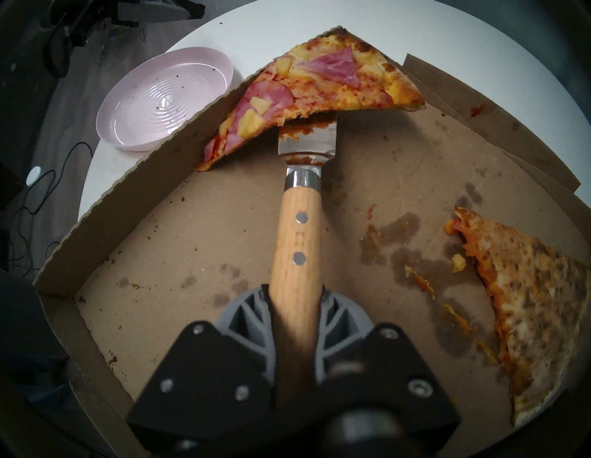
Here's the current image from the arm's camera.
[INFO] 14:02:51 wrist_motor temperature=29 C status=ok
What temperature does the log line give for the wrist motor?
The log gives the wrist motor temperature as 29 C.
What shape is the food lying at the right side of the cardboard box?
Roughly a triangle
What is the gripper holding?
The gripper is holding a wooden-handled metal server or spatula.
what is the distance from camera to the spot at (x=304, y=28) minus the distance to the pale pink plate at (x=165, y=96)
Use cm. Roughly is fine. Just the number.
5
what depth is the spot at (x=220, y=36) at
Use cm. Roughly is fine. Just the number.
31
The spatula at (x=297, y=239) and the pizza slice at (x=320, y=83): which is further from the camera?
pizza slice
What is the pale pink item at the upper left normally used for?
Serving or holding food
The spot at (x=325, y=329) or the spot at (x=458, y=320), which one's closer?
spot at (x=325, y=329)
